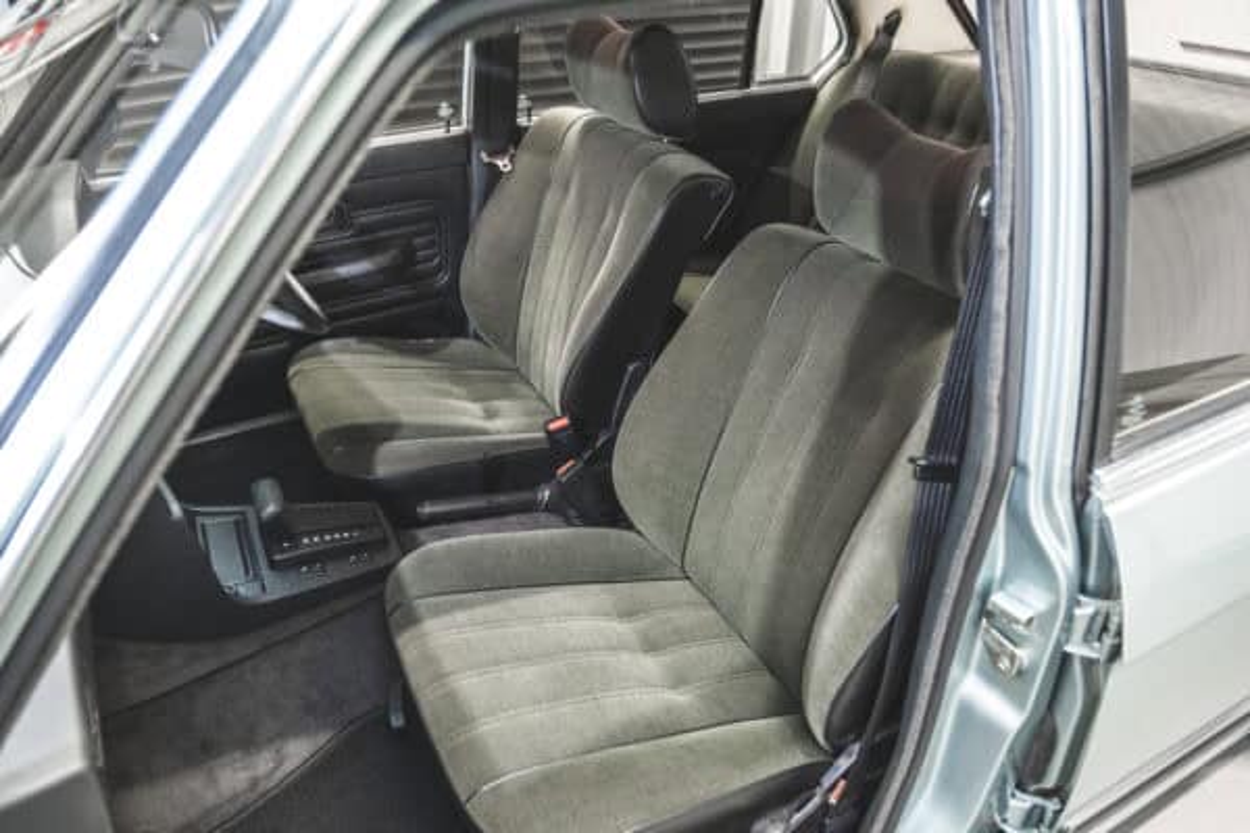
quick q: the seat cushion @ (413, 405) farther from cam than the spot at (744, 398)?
yes
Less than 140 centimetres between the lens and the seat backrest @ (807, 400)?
no
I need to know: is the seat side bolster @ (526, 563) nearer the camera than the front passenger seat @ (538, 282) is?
yes
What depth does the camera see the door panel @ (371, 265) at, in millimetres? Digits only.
3452
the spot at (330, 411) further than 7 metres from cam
no
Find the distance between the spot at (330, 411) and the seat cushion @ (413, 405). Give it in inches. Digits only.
5.6
